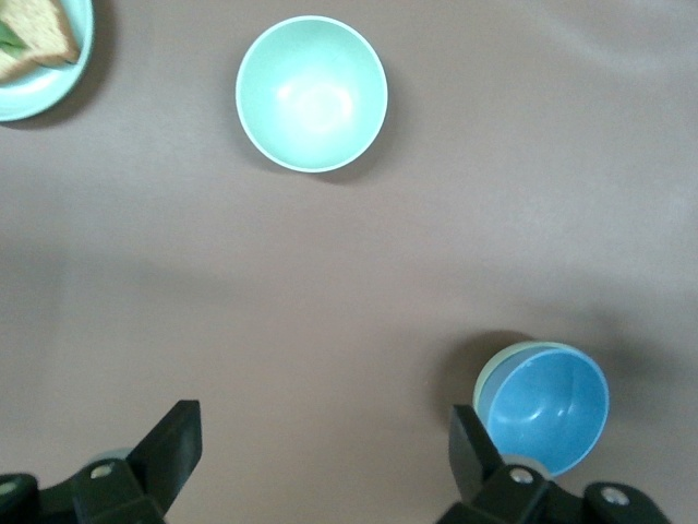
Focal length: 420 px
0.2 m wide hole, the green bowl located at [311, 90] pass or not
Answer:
yes
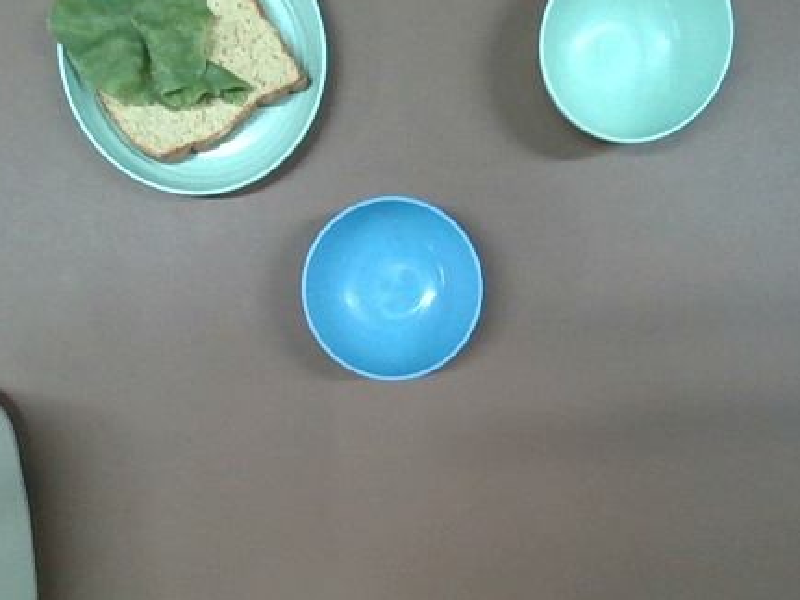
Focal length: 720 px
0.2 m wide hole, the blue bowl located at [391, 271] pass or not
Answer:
yes
